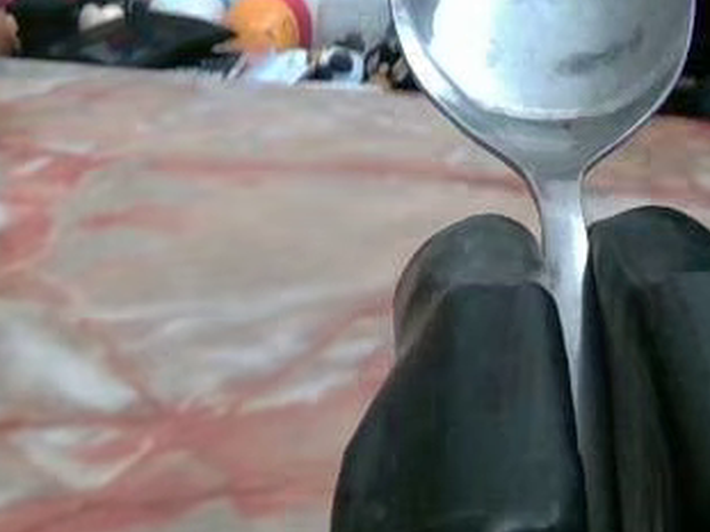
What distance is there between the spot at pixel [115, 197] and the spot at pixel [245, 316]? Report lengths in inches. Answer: 6
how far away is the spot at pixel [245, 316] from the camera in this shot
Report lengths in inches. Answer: 15
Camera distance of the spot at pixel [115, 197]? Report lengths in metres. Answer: 0.50
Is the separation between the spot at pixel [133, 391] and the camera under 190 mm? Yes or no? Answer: no
